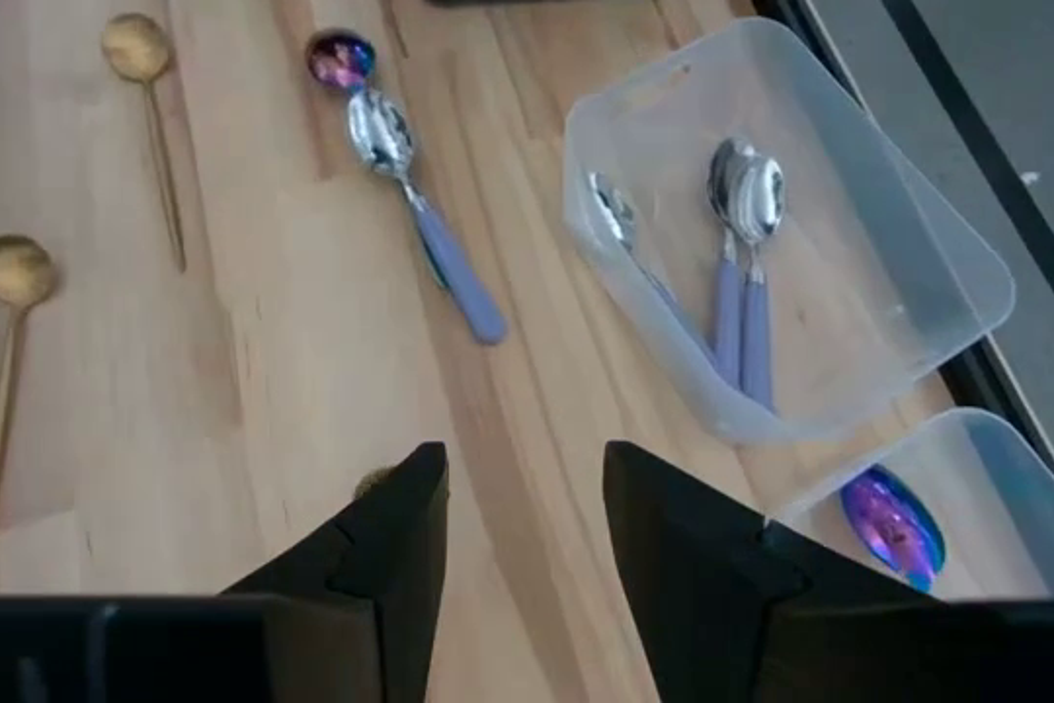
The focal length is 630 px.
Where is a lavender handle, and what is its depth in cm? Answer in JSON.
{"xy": [473, 299], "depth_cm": 35.8}
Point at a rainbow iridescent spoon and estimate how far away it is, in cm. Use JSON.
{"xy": [891, 518], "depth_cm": 31.7}
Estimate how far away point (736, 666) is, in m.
0.065
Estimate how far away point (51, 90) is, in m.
0.401
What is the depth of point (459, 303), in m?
0.361
